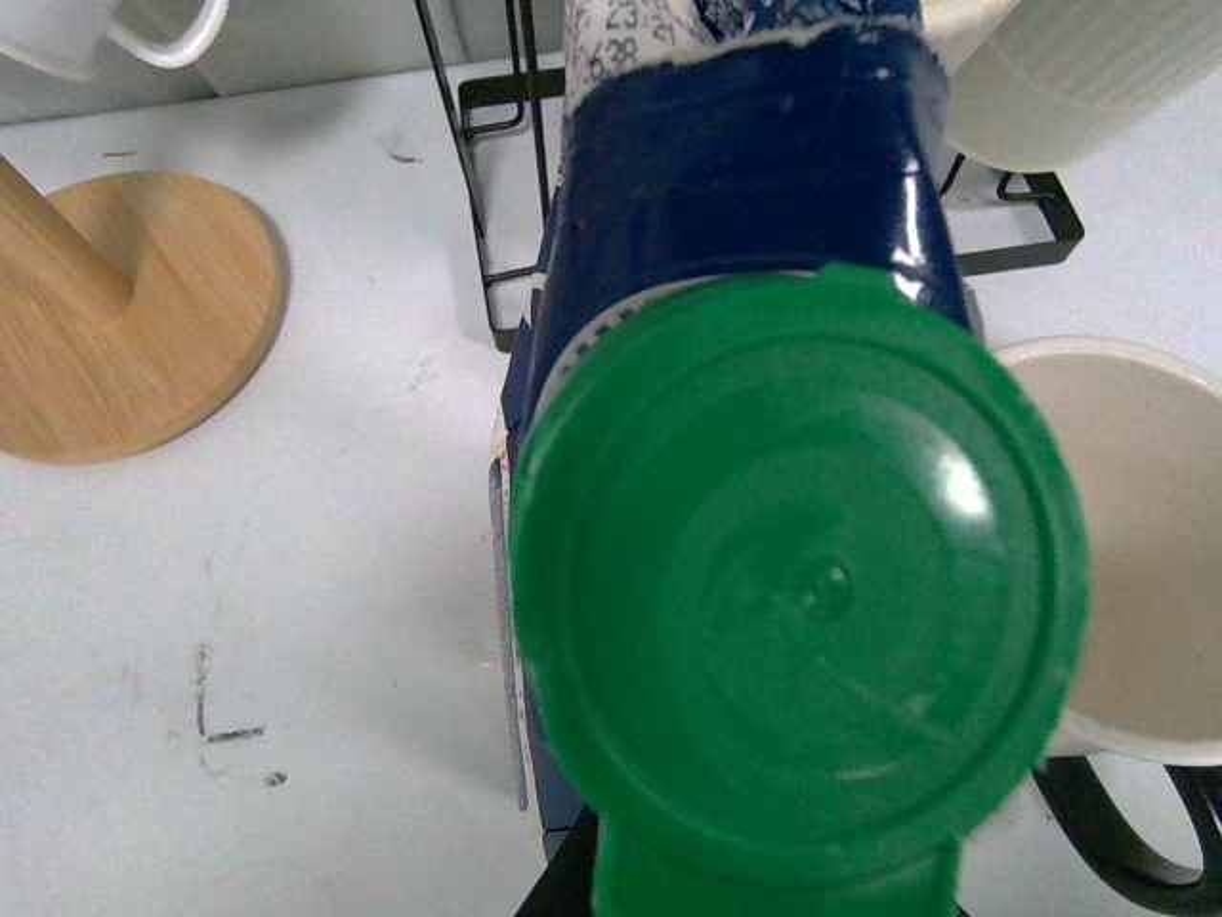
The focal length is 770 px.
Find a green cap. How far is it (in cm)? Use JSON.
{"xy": [804, 612], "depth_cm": 5.5}
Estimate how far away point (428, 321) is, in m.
0.286
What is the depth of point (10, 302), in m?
0.276
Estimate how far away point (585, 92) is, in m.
0.061
